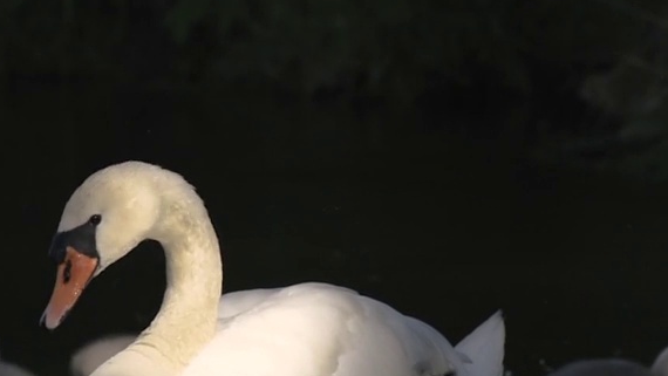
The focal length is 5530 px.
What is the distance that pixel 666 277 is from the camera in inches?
1016

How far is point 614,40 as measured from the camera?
44190 mm

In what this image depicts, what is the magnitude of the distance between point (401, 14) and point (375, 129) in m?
3.02

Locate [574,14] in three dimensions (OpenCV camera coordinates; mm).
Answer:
(2004, -1443, 46010)

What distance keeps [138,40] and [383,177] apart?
1863 centimetres

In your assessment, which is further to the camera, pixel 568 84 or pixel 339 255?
pixel 568 84

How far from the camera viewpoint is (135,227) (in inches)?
607

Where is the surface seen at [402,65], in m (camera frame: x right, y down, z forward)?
(0.56, -1.01, 45.24)

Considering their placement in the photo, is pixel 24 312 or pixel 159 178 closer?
pixel 159 178

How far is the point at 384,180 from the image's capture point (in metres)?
34.1

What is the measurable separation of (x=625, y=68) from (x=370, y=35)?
481cm

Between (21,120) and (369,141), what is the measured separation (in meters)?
3.94

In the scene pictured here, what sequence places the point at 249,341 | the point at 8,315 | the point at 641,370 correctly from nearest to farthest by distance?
the point at 249,341
the point at 641,370
the point at 8,315

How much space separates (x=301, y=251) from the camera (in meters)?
27.4

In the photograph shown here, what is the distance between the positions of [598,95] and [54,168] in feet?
20.3

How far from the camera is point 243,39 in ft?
168

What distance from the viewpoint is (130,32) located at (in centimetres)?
5325

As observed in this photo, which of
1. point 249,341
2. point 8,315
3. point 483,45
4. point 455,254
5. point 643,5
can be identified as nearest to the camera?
point 249,341

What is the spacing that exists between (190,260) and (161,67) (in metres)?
35.6

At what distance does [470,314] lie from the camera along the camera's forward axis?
77.5 feet

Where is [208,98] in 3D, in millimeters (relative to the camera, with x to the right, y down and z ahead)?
(-1050, -742, 46128)

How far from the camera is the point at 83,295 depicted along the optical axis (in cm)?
2476

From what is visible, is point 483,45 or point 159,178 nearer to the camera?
point 159,178
